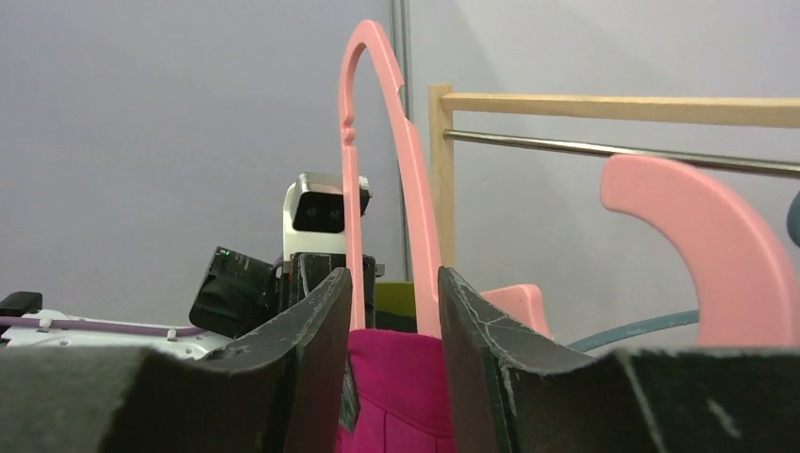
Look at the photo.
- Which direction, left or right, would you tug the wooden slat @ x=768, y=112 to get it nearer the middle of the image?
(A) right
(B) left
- B
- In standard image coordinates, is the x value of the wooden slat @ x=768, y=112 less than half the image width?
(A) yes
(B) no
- B
